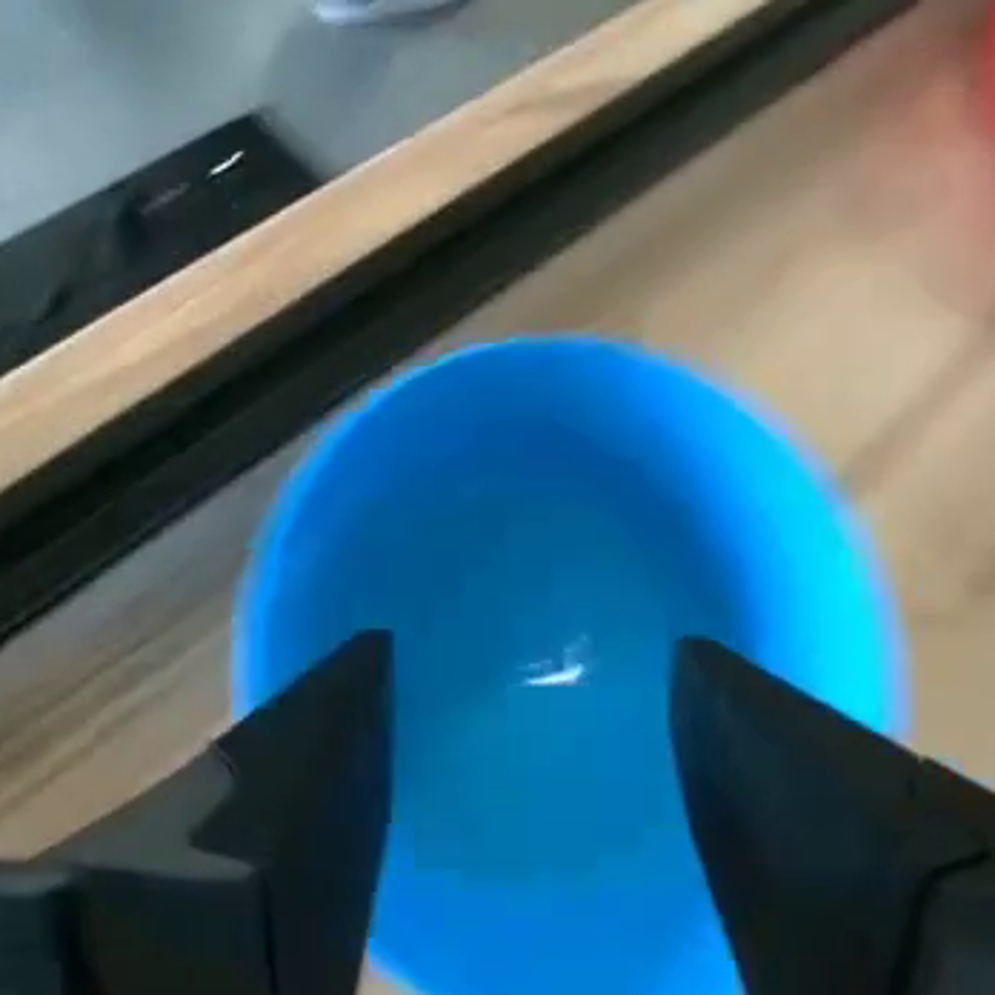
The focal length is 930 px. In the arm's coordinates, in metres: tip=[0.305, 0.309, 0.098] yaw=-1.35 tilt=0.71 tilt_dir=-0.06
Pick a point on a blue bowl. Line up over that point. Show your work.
Blue bowl: at (553, 516)
Where the gripper would land: (440, 742)
Error right in the picture ≈ 0.017 m
Error up in the picture ≈ 0.040 m
Picture right, in the arm's axes = (cos(yaw), sin(yaw)) = (cos(-1.35), sin(-1.35)) = (0.219, -0.976)
Picture up, in the arm's axes = (-sin(yaw), cos(yaw)) = (0.976, 0.219)
Move = error right × picture right + error up × picture up = 0.017 × (0.219, -0.976) + 0.040 × (0.976, 0.219) = (0.043, -0.008) m
New position = tip + move = (0.305, 0.309) + (0.043, -0.008) = (0.348, 0.301) m
Distance to move = √(0.043² + (-0.008)²) = 0.044 m
Already lined up (within 0.02 m)? 0.044 ≥ 0.02, so no
